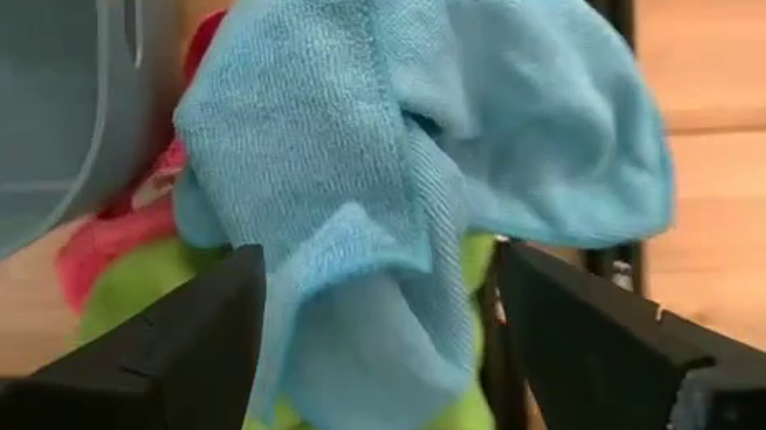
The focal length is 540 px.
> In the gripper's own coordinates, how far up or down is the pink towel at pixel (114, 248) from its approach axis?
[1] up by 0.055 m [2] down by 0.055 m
2
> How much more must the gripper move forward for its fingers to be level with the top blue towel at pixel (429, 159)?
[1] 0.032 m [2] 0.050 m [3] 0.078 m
3
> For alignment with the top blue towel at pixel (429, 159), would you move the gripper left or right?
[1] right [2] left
1
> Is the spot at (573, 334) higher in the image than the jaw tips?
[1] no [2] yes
1
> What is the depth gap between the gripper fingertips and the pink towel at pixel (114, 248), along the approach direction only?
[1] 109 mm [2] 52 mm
1
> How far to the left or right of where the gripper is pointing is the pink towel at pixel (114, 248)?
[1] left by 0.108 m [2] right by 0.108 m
1
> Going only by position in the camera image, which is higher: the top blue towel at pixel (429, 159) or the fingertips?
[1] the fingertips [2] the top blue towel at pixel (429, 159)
2
